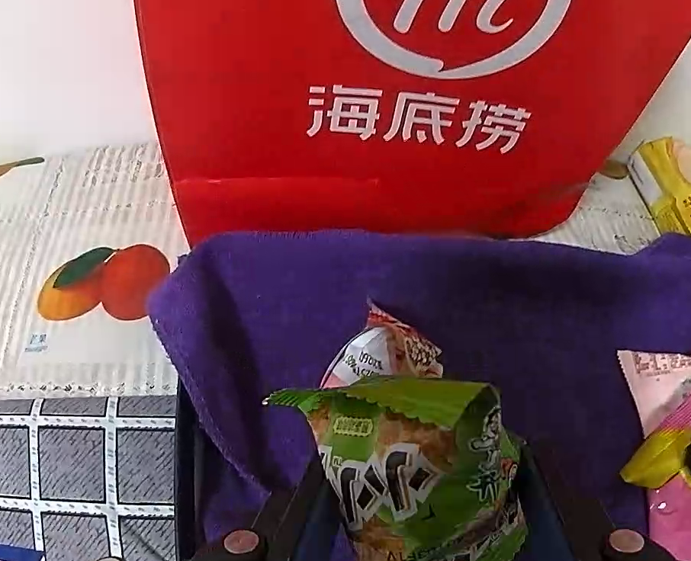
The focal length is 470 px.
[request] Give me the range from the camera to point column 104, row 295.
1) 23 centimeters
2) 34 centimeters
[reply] 1
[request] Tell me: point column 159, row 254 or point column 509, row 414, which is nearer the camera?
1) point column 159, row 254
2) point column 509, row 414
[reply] 2
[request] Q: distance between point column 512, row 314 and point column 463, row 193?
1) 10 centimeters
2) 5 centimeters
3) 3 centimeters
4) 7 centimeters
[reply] 4
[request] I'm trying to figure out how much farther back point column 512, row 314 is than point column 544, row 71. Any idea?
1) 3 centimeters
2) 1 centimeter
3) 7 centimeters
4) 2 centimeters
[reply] 3
